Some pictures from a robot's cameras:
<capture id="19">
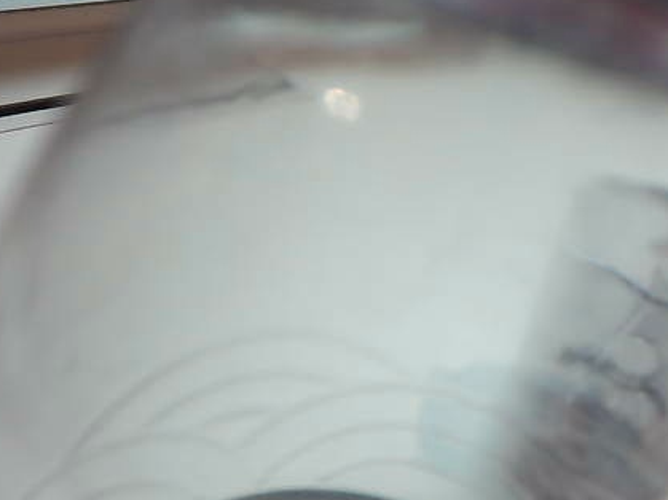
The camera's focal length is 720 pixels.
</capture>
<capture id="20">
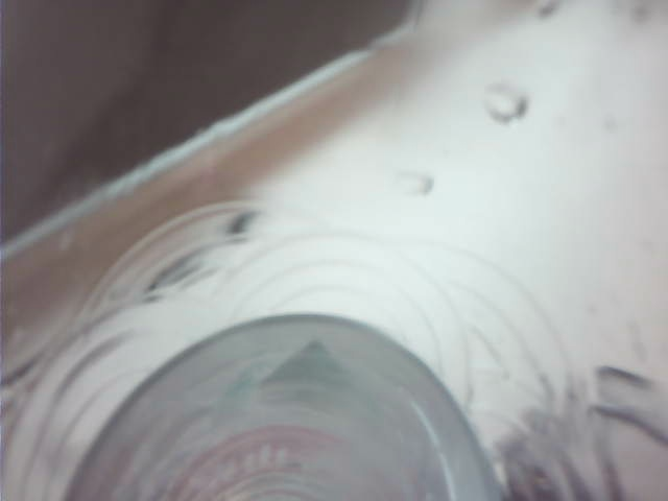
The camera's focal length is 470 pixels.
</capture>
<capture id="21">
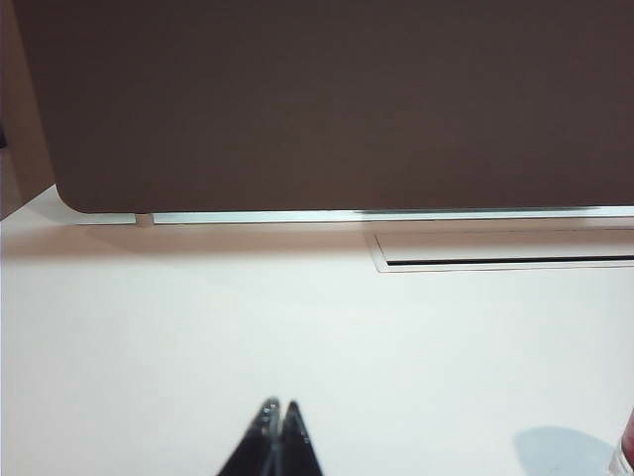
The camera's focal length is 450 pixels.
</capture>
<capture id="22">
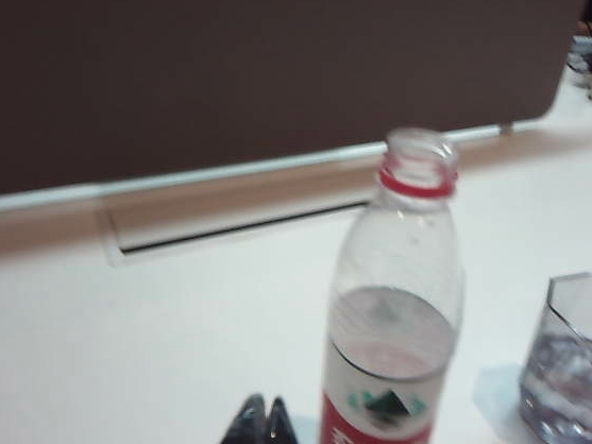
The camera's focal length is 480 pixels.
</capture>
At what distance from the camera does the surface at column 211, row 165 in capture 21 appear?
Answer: 0.593 m
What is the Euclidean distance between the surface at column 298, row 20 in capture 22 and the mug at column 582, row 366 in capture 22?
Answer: 0.480 m
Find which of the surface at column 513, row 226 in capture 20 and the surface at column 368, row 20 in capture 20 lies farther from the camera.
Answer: the surface at column 368, row 20 in capture 20
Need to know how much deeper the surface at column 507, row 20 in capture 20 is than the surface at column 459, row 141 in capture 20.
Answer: 0.214 m
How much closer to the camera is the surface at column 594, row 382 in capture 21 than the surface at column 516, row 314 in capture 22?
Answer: 0.090 m
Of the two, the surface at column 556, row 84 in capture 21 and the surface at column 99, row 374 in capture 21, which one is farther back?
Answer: the surface at column 556, row 84 in capture 21
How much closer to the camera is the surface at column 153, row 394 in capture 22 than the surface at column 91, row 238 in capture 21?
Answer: 0.235 m
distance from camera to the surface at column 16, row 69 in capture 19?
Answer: 0.471 m
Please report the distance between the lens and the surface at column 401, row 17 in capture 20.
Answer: 0.678 m
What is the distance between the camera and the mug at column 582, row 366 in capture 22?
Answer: 0.290 m
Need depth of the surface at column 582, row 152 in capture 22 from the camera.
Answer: 0.825 m
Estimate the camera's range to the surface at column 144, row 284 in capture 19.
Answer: 0.354 m
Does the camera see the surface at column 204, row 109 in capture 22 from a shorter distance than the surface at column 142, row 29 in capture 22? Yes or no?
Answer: no
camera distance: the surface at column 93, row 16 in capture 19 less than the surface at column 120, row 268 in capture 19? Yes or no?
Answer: no
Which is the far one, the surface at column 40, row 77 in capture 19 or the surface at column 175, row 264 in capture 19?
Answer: the surface at column 40, row 77 in capture 19
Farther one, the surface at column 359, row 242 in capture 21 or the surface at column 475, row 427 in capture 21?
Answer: the surface at column 359, row 242 in capture 21
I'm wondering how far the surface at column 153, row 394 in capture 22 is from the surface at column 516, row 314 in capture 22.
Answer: 0.327 m
